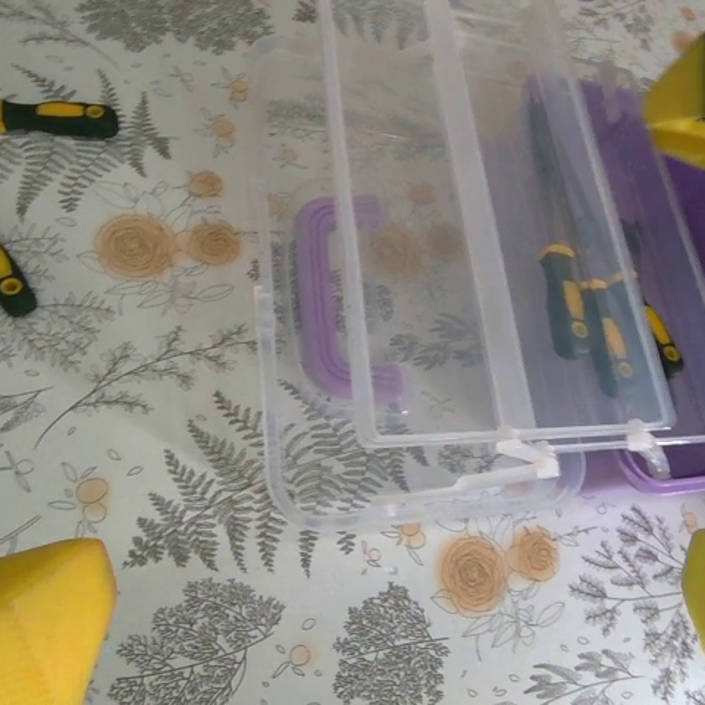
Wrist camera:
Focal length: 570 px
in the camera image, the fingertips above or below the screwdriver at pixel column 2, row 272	below
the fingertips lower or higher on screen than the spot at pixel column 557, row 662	higher
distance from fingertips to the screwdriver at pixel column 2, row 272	10.4 inches
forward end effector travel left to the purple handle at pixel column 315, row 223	10.9 inches
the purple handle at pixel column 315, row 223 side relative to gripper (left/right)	left
